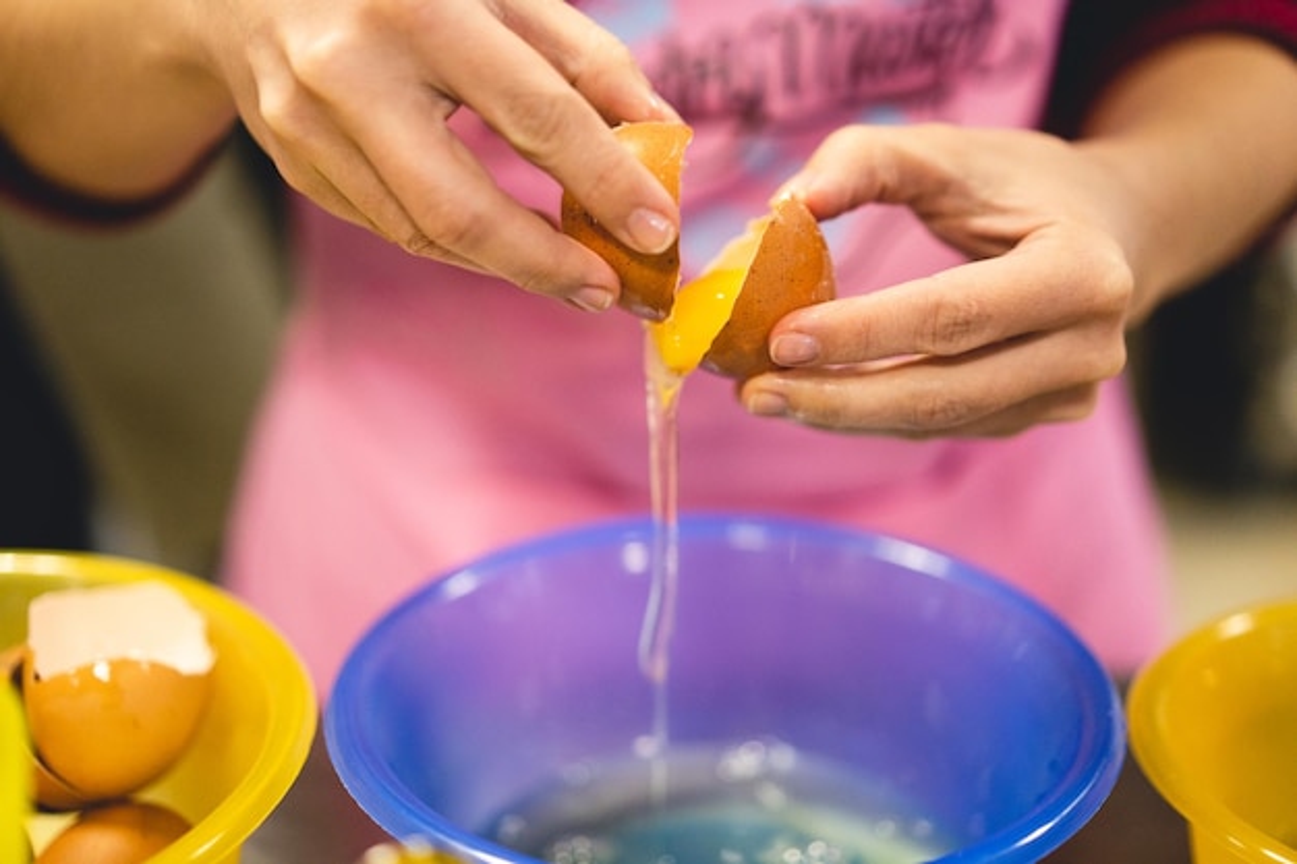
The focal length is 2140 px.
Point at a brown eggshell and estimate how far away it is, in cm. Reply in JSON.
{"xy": [624, 260], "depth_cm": 47.6}
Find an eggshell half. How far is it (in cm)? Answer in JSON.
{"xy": [110, 688], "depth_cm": 48.0}
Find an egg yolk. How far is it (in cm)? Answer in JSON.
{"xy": [705, 303], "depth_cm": 50.4}
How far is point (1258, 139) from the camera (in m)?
0.613
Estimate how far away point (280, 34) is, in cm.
43.9
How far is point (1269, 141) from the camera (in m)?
0.614
